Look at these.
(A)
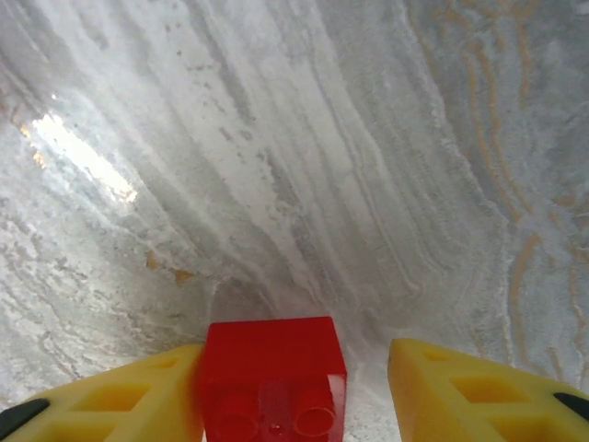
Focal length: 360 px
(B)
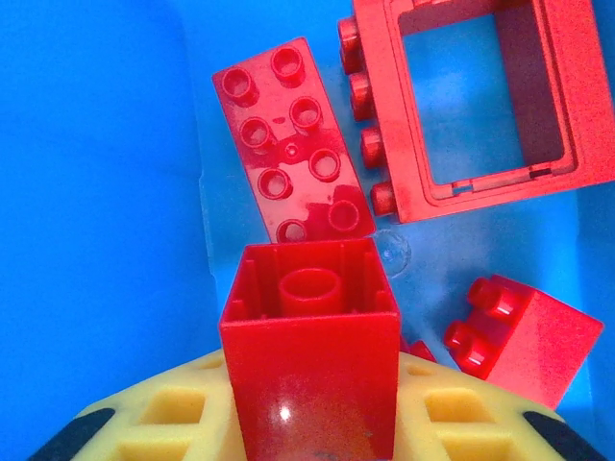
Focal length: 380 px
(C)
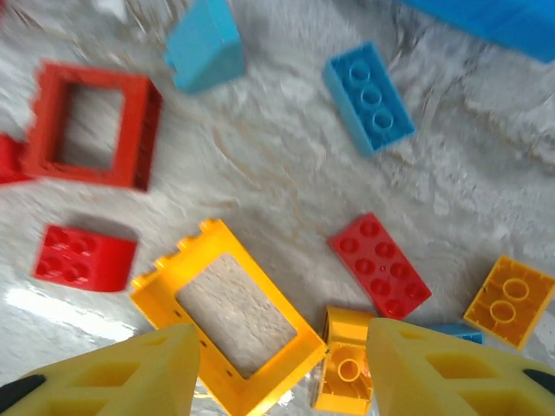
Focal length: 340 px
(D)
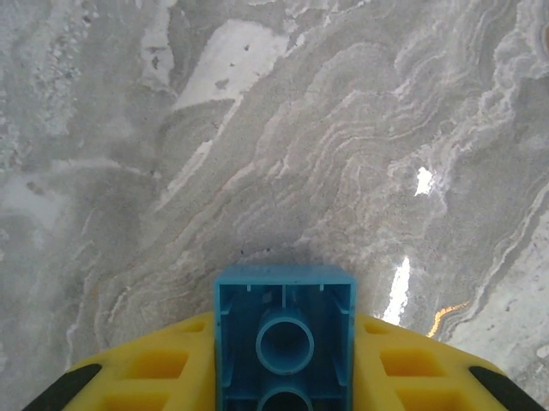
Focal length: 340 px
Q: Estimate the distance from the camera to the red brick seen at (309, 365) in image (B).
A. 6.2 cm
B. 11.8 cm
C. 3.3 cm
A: A
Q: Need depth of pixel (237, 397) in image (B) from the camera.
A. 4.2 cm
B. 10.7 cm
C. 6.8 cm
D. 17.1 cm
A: C
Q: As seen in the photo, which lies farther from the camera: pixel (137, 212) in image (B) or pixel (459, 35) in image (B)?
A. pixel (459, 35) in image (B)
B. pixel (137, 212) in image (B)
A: A
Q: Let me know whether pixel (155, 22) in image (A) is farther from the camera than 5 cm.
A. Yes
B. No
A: A
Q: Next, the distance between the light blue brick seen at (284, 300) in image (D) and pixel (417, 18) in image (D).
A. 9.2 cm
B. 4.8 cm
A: A
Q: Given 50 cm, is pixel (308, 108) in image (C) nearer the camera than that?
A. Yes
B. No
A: A
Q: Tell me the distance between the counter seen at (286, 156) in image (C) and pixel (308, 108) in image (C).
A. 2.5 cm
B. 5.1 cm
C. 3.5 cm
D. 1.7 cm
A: C
